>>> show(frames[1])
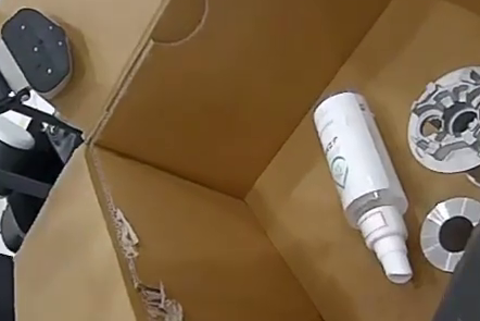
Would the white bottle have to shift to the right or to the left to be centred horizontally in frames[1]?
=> Left.
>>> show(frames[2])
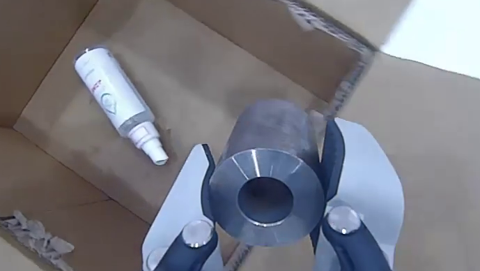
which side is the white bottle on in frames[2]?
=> Left.
